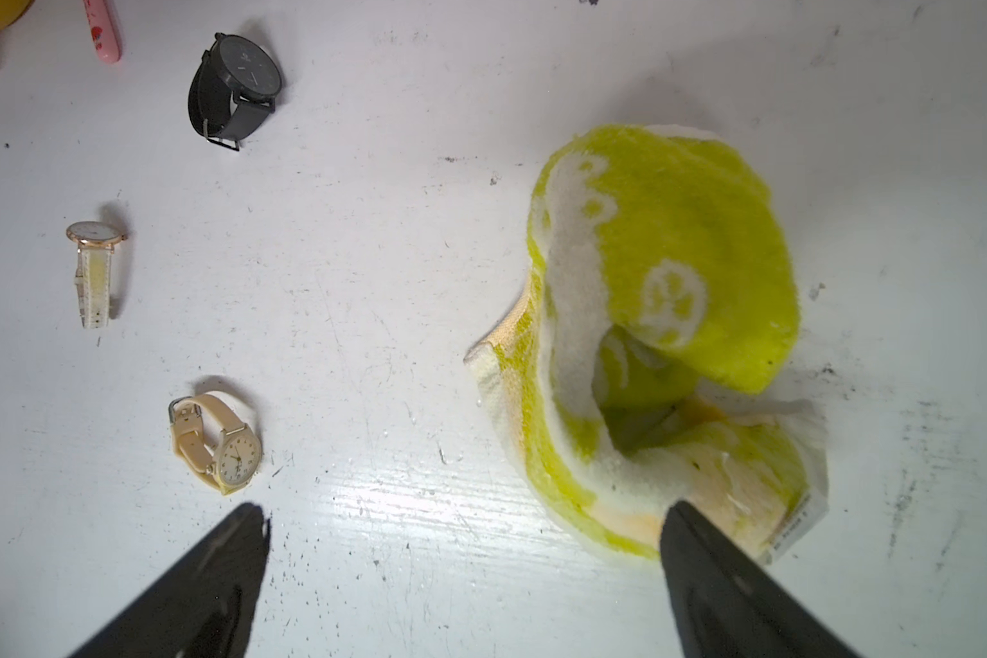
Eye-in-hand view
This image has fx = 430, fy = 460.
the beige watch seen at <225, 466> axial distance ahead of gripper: 13.2 centimeters
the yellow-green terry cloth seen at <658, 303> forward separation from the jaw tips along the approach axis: 3.9 centimeters
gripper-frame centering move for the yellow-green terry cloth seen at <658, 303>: right 5.1 centimeters; up 3.1 centimeters
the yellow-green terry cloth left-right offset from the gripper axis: right 5.1 centimeters
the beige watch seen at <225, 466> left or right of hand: left
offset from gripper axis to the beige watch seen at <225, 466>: left 15.2 centimeters; down 13.4 centimeters
